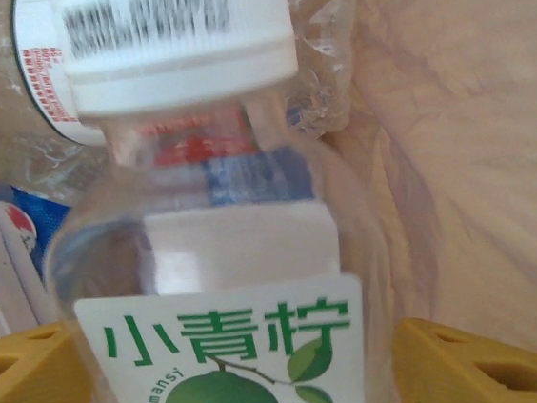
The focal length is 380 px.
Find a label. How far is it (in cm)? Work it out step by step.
Pixel: (268, 356)
Opposite edges: (98, 359), (363, 352)
Apparent size = √((363 − 98)² + (359 − 352)²) = 265 px
Real size ≈ 4.9 cm
Depth = focal length × real size / apparent size = 380 × 4.9 / 265 = 7.0 cm
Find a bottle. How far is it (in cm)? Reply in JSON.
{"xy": [217, 269], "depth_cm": 6.0}
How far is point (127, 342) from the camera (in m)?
0.066
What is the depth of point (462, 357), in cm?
7.0
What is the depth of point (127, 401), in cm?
7.4
